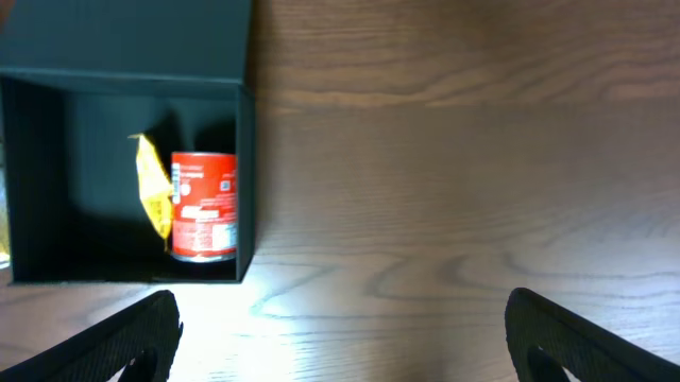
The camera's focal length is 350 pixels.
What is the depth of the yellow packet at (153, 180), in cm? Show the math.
Actual size ≈ 9.8 cm
Endpoints: (147, 138), (163, 238)
Apparent size = sqrt((163 - 147)^2 + (238 - 138)^2) = 101 px
Distance from the camera = focal length * actual size / apparent size = 350 * 9.8 / 101 = 34.0 cm
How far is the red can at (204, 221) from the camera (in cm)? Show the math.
Actual size ≈ 10.0 cm
Endpoints: (204, 153), (204, 261)
Apparent size = 261 - 153 = 108 px
Distance from the camera = focal length * actual size / apparent size = 350 * 10.0 / 108 = 32.4 cm
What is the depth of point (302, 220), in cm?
39.6
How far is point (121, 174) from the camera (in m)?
0.369
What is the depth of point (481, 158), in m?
0.408
